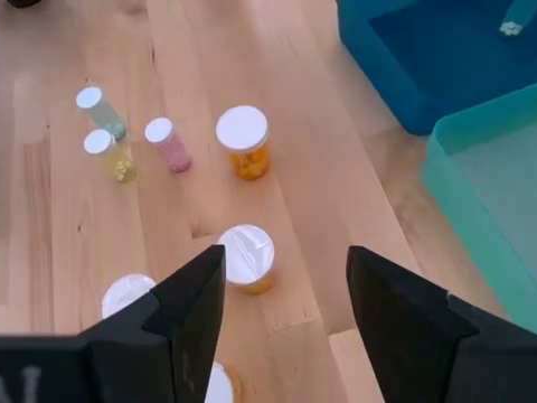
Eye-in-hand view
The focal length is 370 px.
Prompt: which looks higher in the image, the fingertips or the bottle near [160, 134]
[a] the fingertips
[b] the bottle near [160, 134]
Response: [b]

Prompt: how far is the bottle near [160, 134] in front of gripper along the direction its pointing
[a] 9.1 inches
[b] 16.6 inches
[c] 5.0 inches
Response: [a]

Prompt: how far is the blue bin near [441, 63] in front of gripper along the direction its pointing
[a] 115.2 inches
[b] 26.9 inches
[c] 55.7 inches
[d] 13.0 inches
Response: [d]

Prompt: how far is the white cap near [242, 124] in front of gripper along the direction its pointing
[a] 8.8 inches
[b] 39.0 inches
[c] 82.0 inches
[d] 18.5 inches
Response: [a]

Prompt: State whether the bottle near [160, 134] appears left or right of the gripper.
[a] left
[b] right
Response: [a]

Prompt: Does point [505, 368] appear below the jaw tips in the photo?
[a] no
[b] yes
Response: [b]

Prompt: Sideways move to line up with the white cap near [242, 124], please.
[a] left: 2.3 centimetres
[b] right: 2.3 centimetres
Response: [a]

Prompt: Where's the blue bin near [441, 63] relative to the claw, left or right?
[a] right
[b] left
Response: [a]

